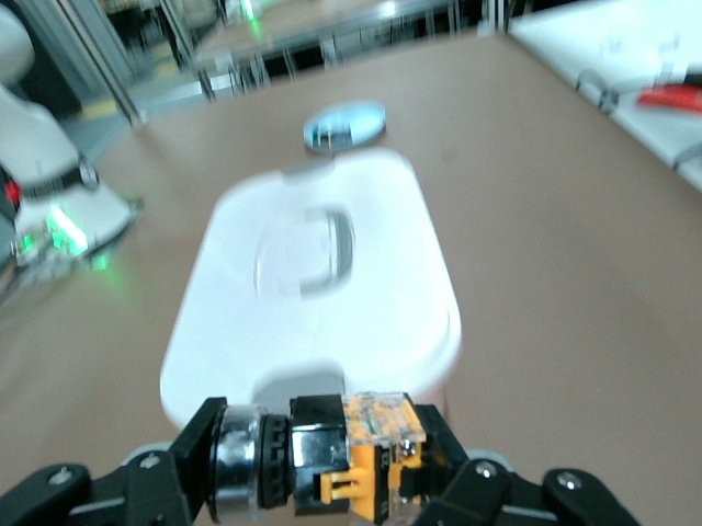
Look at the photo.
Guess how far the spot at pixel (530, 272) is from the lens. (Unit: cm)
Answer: 52.4cm.
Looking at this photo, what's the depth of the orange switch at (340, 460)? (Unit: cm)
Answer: 12.4cm.
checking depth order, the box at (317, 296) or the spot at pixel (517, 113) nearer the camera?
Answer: The box at (317, 296).
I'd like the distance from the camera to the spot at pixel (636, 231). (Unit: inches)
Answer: 20.9in.
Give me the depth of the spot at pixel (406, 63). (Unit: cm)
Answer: 119.2cm.
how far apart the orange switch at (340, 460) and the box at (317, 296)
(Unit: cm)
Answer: 22.8cm.
